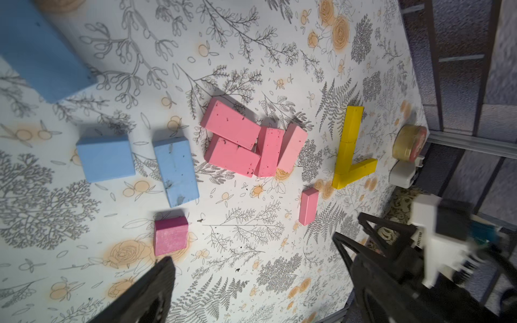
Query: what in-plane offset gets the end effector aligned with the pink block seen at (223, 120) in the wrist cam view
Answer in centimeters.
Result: For a straight-on approach to the pink block seen at (223, 120), shift the end effector 3.7 cm to the left and 4.0 cm up.
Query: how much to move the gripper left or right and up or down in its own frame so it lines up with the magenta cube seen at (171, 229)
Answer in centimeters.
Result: The alignment correction needed for the magenta cube seen at (171, 229) in the gripper frame is 9.0 cm to the left and 5.2 cm down.
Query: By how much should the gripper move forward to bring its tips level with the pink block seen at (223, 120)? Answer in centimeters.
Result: Measured along the approach axis, the fingertips are short of the pink block seen at (223, 120) by 11.4 cm.
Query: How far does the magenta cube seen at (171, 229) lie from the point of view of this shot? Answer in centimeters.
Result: The magenta cube seen at (171, 229) lies at roughly 18.2 cm from the camera.
